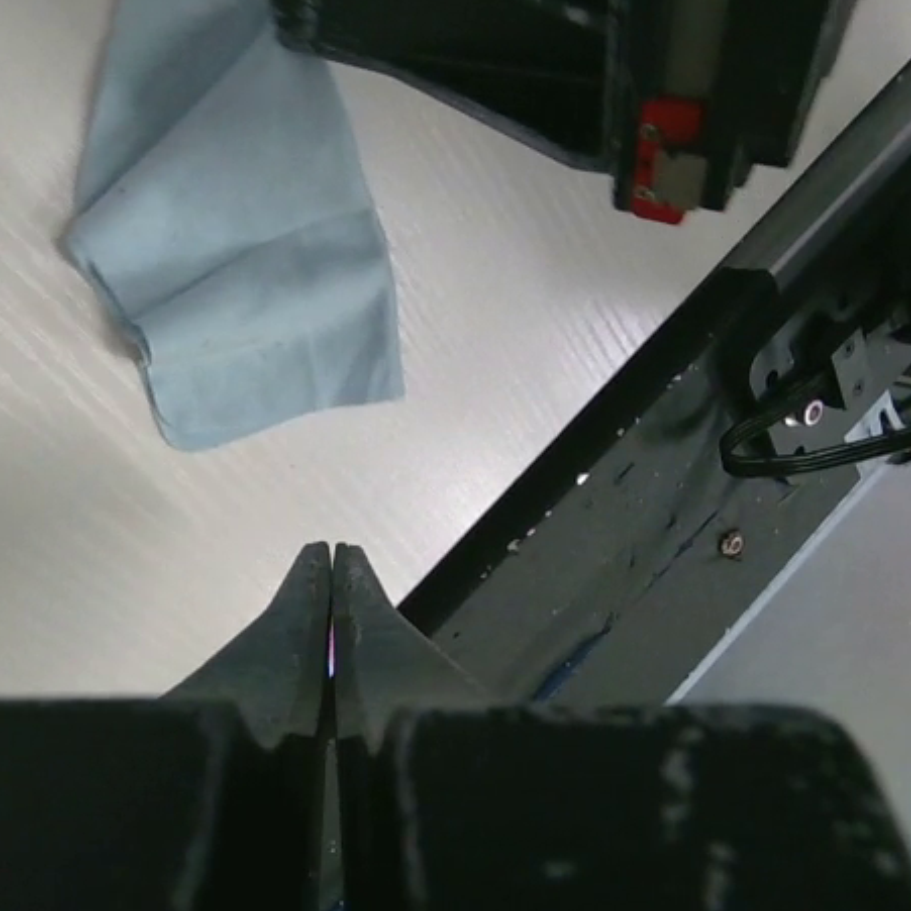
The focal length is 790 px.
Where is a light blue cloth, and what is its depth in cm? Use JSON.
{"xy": [225, 237], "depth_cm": 18.5}
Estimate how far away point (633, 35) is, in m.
0.097
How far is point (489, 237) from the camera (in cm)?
21.8
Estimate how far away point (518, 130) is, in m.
0.133
